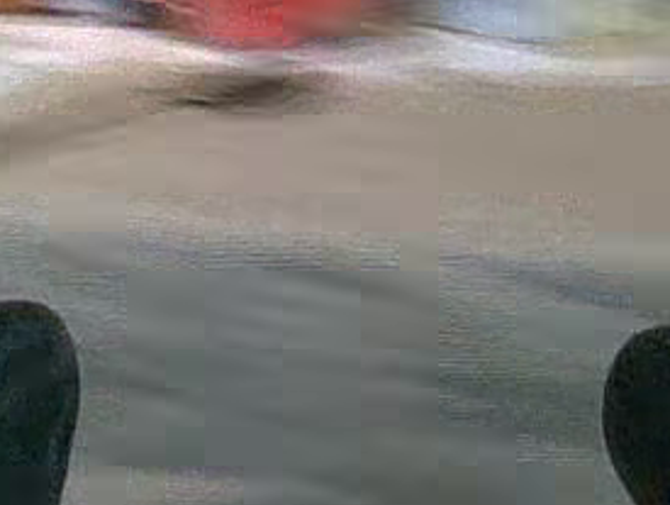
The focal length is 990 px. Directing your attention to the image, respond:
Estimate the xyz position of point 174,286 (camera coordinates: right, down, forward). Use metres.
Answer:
(-0.043, 0.009, 0.257)

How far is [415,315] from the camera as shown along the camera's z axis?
9.68 inches

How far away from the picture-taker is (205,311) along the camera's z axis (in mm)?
257

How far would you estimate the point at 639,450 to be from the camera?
0.100 metres

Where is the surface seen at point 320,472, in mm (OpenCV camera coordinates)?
(-4, 60, 265)

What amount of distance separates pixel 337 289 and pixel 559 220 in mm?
68

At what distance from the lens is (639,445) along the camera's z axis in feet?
0.327

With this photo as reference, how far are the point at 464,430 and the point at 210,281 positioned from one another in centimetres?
7.6

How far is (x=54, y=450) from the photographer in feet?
0.301

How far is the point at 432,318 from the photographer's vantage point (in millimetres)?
245

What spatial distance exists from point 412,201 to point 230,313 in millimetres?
68

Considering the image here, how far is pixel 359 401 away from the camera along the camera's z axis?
0.256 m

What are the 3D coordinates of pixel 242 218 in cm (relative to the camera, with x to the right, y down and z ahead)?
(-2.6, -0.9, 27.3)

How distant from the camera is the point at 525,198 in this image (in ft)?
0.954

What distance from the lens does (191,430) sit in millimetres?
269
